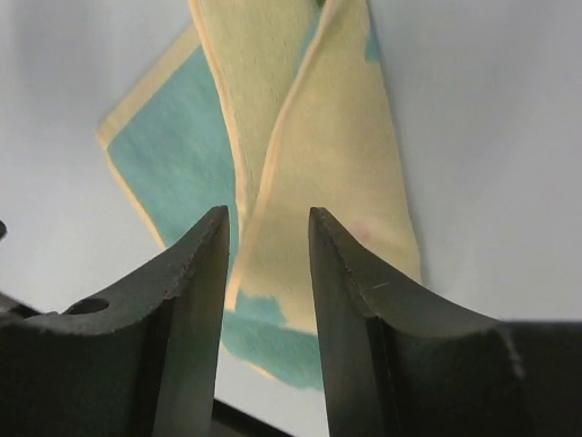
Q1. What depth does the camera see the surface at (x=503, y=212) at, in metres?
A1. 0.248 m

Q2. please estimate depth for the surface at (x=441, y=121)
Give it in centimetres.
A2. 24.8 cm

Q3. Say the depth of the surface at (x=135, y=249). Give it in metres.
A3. 0.341 m

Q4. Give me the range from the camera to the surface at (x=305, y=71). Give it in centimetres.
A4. 24.6 cm

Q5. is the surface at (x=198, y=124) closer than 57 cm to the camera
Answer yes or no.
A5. Yes

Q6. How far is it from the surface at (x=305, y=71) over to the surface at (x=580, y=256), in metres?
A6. 0.178 m

